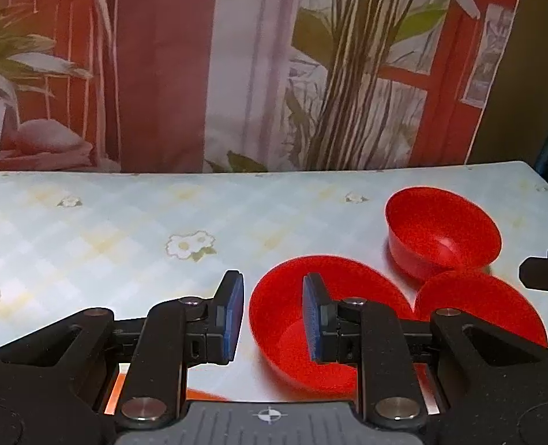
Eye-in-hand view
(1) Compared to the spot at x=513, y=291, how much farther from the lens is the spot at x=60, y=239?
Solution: ~0.051 metres
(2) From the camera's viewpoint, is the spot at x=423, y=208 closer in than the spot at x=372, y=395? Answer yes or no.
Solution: No
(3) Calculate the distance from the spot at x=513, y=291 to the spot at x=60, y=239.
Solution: ~0.407 metres
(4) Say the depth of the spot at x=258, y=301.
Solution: ~0.295 metres
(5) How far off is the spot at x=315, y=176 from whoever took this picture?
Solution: ~0.517 metres
